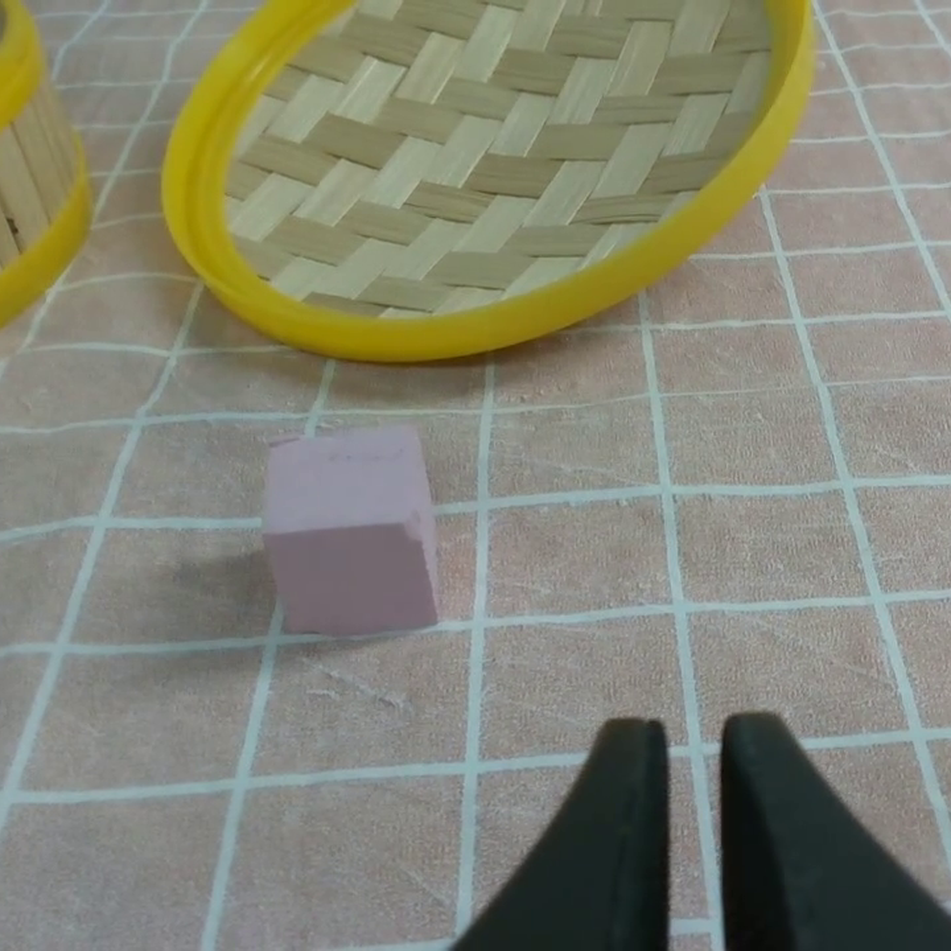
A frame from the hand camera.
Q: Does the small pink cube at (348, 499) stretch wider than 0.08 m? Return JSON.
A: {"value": false}
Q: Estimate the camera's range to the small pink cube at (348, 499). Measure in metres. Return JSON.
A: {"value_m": 0.265}
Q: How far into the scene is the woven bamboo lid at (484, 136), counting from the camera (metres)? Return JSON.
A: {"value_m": 0.423}
